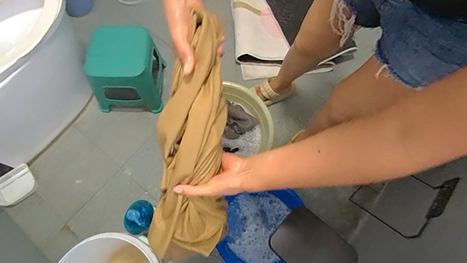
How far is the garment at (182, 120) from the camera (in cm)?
43.6
